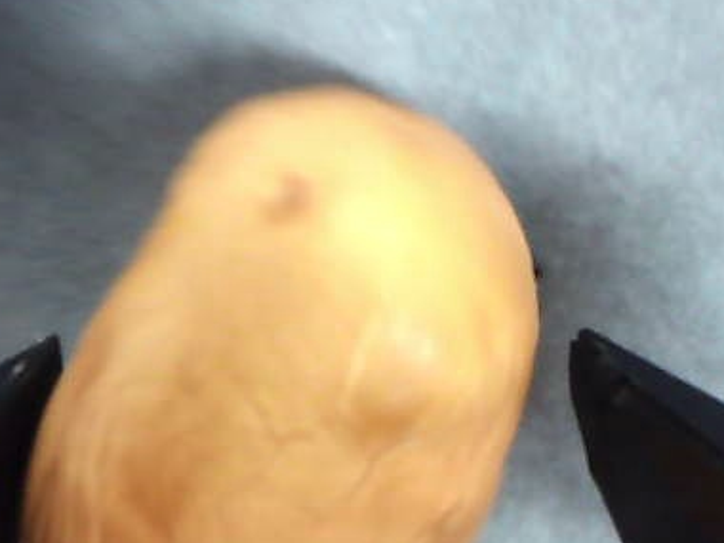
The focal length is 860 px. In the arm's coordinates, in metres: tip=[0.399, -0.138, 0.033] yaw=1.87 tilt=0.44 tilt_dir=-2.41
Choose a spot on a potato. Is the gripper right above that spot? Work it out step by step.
Potato: pixel (288, 376)
Going straight down, the gripper lands at: (318, 363)
Gap right in the image ≈ 0.005 m (as if seen from straight overhead; perspective puts the point's pixel left of the landing spot)
Gap up in the image ≈ 0.005 m
Image right, in the arm's axes = (cos(yaw), sin(yaw)) = (cos(1.87), sin(1.87)) = (-0.295, 0.956)
Image up, in the arm's axes = (-sin(yaw), cos(yaw)) = (-0.956, -0.295)
Move = gap right · image right + gap up · image up = 0.005 · (-0.295, 0.956) + 0.005 · (-0.956, -0.295) = (-0.006, 0.003) m
Target = tip + move = (0.399, -0.138) + (-0.006, 0.003) = (0.393, -0.135) m
Distance to move = √((-0.006)² + 0.003²) = 0.007 m
Lined up (within 0.02 m)? 0.007 < 0.02, so yes
